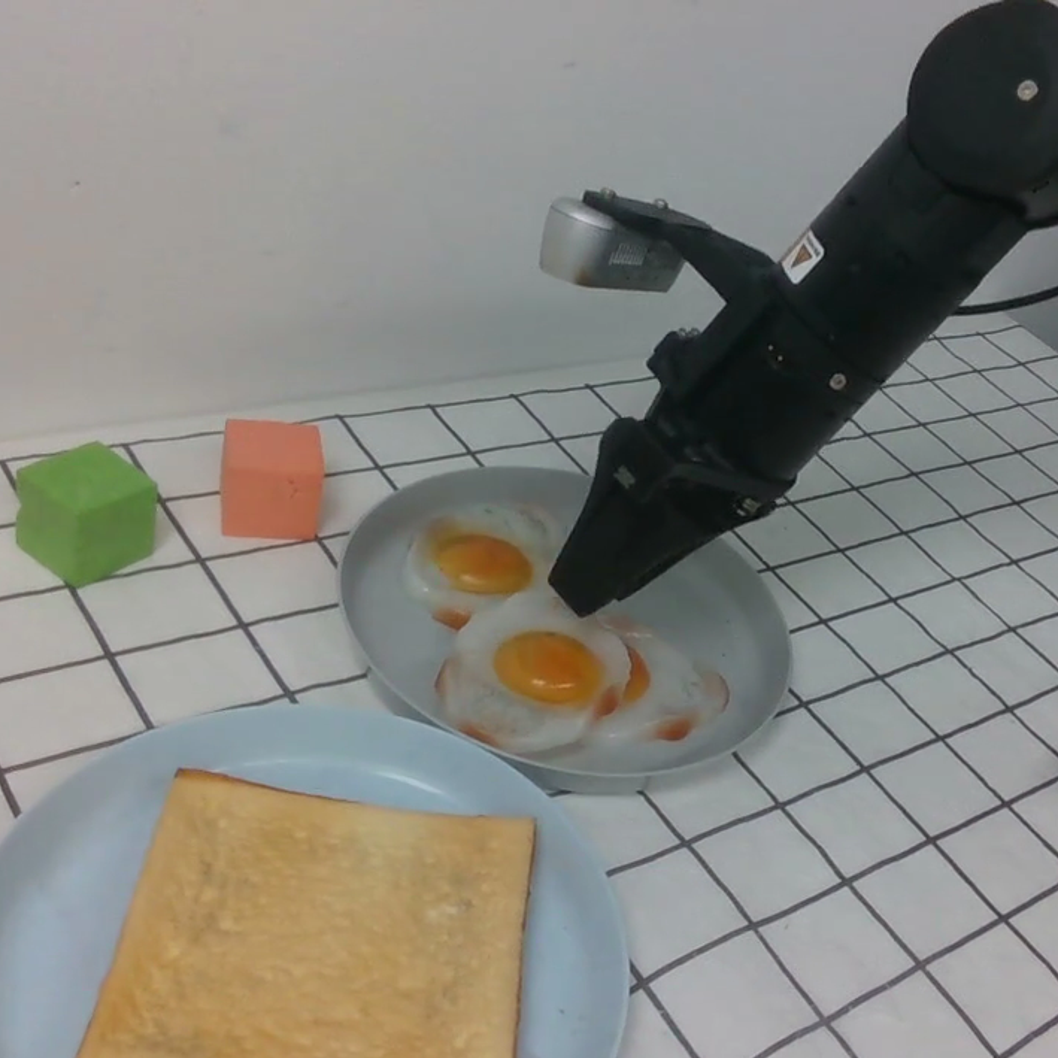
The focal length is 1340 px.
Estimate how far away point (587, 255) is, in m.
0.46
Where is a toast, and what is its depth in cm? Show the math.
Position in the image: (323, 930)
Endpoints: (124, 921), (521, 956)
Size in pixels = √((521 - 124)² + (956 - 921)²) = 399 px
Real size ≈ 11.7 cm
Depth = focal length × real size / size in pixels = 1340 × 11.7 / 399 = 39.3 cm
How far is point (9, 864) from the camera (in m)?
0.41
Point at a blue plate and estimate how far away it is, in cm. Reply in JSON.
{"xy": [57, 878], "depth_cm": 41.9}
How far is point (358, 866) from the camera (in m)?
0.42
